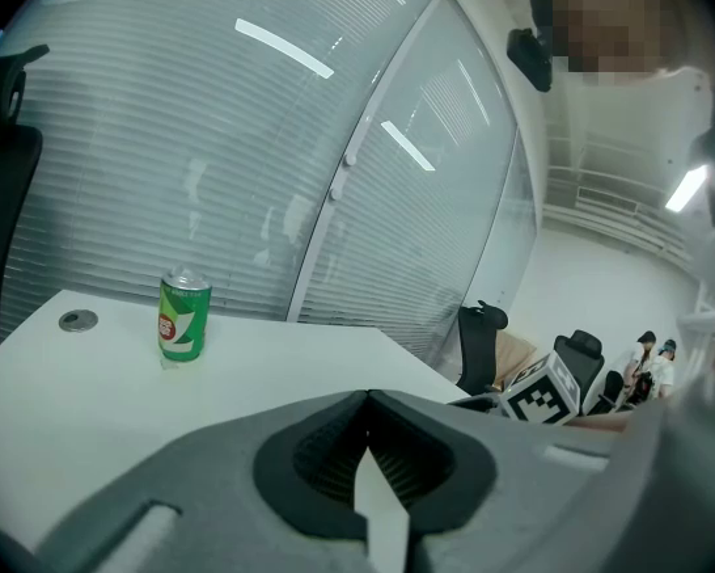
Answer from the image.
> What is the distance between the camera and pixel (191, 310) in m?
0.199
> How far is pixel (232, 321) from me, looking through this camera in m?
0.361
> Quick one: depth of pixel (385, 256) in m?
0.661
